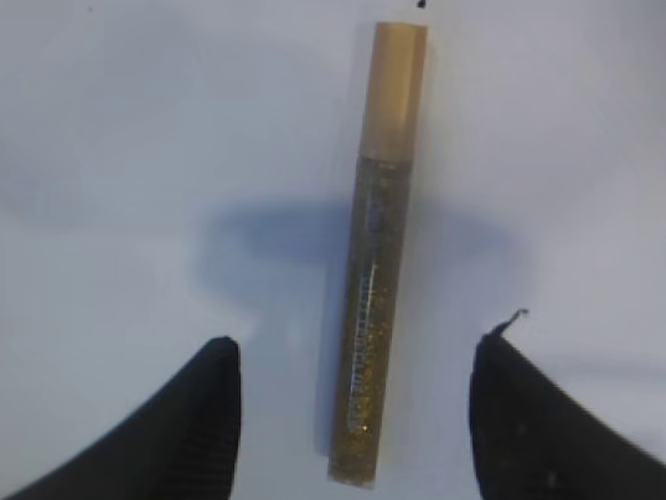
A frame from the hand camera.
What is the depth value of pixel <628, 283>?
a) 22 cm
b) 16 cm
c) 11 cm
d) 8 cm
b) 16 cm

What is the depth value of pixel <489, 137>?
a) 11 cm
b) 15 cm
b) 15 cm

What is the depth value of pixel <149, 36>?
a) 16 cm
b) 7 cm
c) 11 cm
a) 16 cm

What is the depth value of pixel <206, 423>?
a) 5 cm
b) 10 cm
b) 10 cm

